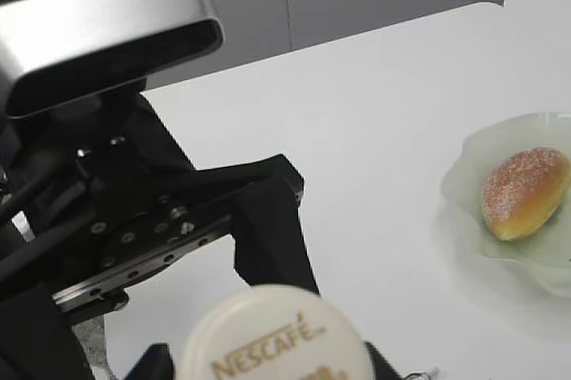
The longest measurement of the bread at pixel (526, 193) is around 106 millimeters.
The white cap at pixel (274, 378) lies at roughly 85 millimeters from the camera.
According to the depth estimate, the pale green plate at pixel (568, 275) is 516 millimeters from the camera.
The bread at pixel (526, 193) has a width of 70 millimeters.
